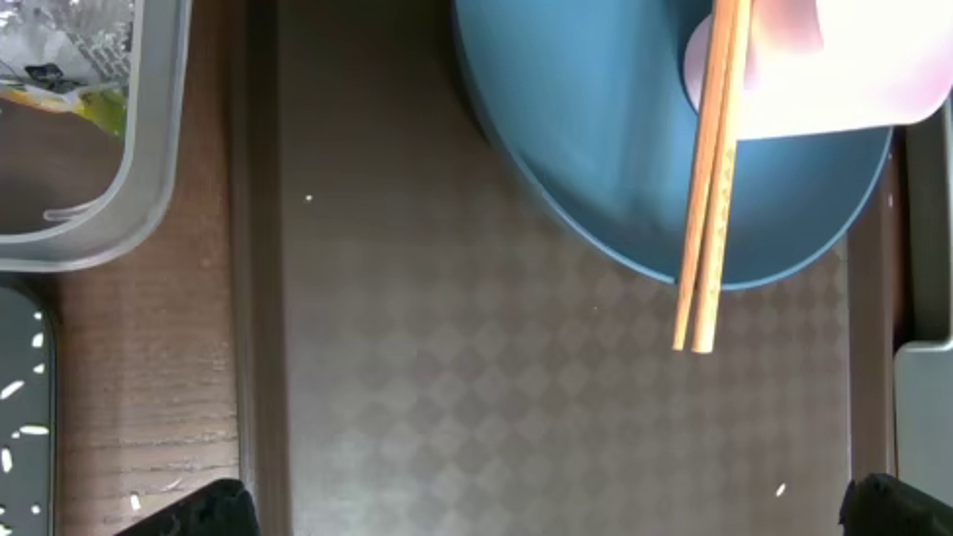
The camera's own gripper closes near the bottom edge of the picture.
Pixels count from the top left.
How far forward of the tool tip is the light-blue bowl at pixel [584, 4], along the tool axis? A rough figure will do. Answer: Roughly 0.21 m.
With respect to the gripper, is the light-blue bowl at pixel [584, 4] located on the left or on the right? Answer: Should be right.
